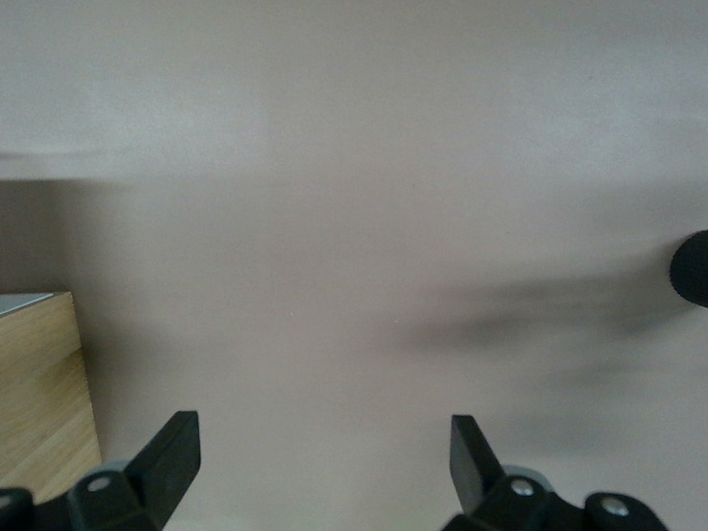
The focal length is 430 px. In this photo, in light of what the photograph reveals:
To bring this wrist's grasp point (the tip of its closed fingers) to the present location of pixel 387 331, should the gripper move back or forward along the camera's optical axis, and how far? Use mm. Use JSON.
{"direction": "forward", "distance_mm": 380}

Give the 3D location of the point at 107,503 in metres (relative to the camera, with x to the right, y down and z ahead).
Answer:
(-0.061, 0.058, 0.103)

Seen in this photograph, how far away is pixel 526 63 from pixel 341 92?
8.34 inches

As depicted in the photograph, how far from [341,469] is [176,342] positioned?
10.99 inches

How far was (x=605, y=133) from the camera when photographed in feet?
1.631

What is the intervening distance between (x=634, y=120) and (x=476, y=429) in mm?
509

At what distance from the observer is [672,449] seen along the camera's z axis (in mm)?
578

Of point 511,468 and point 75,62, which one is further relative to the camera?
point 511,468

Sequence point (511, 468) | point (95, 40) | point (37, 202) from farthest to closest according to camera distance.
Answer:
point (511, 468) → point (37, 202) → point (95, 40)

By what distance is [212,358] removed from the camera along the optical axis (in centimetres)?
55.0

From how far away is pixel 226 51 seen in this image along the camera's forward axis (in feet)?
1.563

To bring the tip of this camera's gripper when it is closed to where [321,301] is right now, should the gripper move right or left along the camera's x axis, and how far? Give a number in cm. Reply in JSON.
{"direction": "left", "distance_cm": 3.3}

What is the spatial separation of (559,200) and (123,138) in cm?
52.0

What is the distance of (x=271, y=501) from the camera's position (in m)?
0.592

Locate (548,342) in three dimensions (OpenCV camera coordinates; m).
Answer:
(0.246, 0.097, 0.548)

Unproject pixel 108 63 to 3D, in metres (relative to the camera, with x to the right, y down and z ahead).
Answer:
(-0.279, -0.230, 0.478)

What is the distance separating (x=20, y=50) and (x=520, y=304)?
0.653 meters

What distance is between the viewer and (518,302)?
53.7 centimetres

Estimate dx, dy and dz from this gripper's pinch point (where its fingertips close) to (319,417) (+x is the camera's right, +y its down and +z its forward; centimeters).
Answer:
(-3.9, 14.0, 40.4)

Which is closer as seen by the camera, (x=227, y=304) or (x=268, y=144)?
(x=268, y=144)

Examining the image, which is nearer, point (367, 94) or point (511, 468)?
point (367, 94)

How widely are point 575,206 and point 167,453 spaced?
520 millimetres

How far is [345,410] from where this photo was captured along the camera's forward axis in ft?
1.856

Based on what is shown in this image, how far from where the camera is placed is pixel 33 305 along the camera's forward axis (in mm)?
472

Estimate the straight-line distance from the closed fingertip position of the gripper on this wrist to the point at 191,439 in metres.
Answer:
0.049

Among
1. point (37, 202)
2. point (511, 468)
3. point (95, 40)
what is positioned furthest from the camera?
point (511, 468)

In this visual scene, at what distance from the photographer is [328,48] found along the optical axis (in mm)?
477
